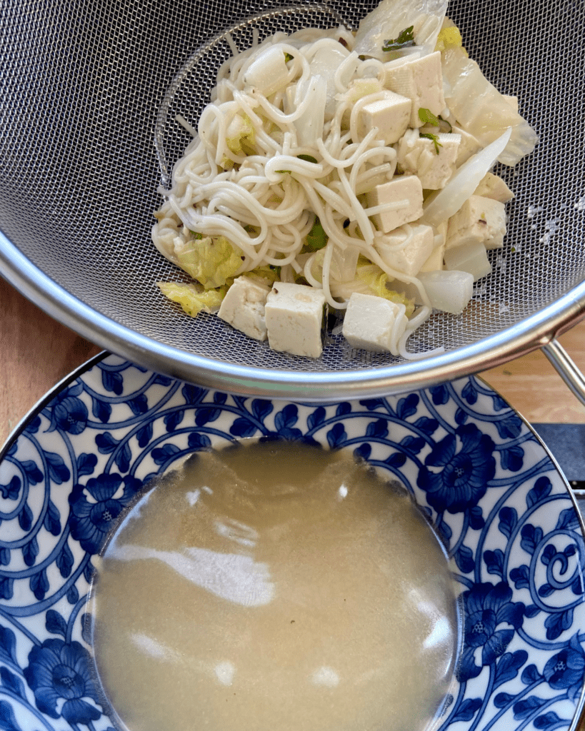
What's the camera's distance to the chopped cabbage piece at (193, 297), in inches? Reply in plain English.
Close to 12.2 inches.
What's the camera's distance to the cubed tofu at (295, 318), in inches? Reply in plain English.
Close to 11.6 inches.
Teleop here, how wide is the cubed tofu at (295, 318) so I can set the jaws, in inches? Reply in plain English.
Best guess: 0.7 inches.
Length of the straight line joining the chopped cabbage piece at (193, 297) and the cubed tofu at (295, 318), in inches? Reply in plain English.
The distance is about 1.5 inches.
